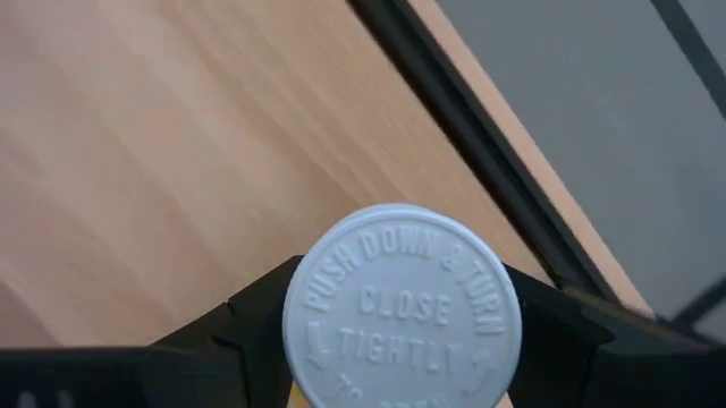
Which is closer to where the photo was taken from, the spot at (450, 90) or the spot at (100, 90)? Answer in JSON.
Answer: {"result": "spot at (100, 90)"}
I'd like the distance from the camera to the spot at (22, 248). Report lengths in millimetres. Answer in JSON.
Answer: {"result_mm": 158}
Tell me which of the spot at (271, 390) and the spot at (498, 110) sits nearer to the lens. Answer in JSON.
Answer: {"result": "spot at (271, 390)"}
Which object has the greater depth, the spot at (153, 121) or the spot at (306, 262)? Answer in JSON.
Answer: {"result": "spot at (153, 121)"}
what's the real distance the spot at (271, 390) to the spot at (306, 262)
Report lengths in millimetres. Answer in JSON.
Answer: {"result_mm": 27}
